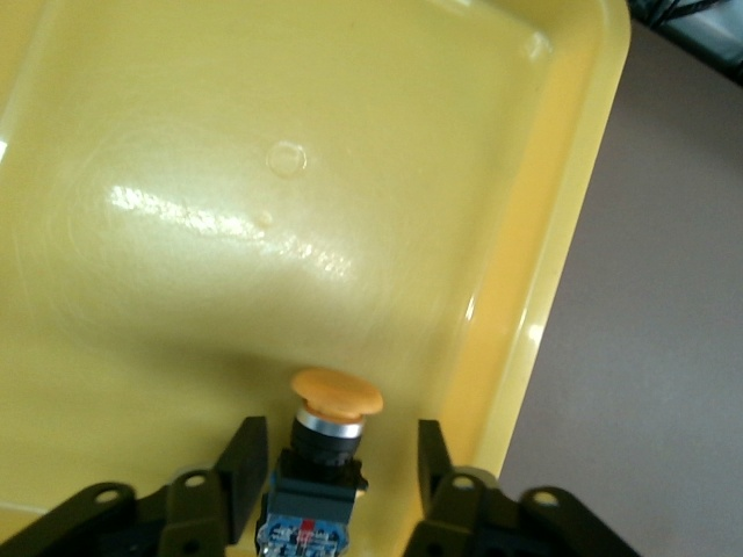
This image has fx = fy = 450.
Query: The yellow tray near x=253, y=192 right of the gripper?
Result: no
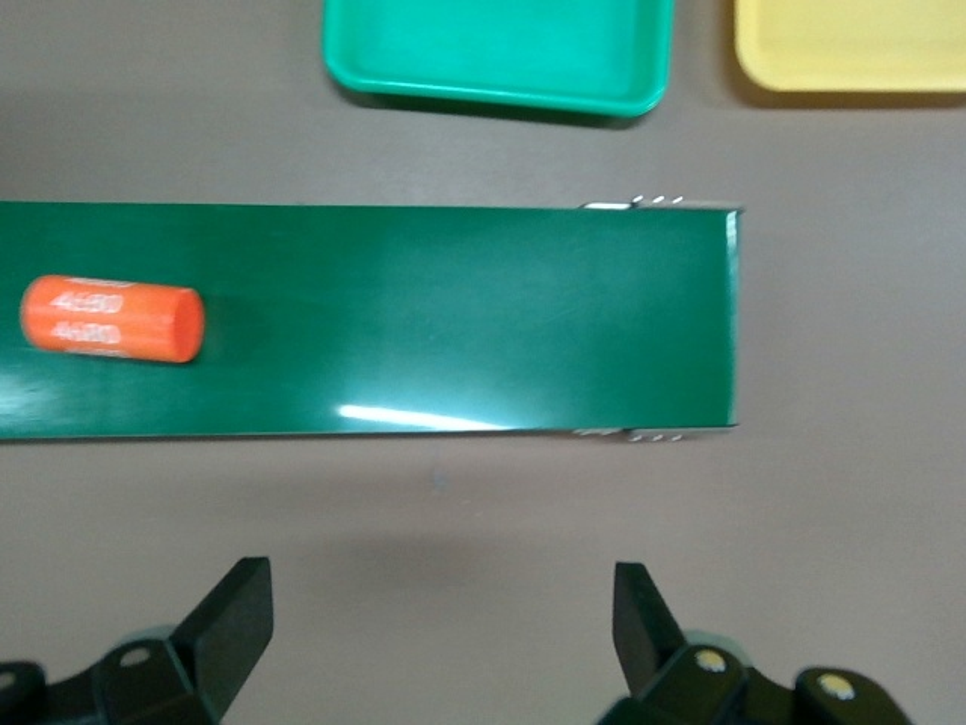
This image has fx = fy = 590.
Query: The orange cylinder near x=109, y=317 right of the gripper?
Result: no
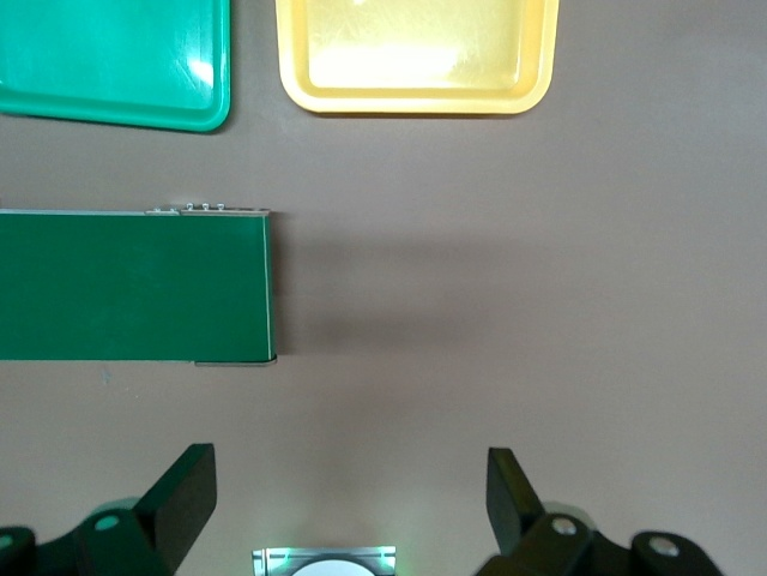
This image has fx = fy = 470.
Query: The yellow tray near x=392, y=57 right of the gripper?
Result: yes
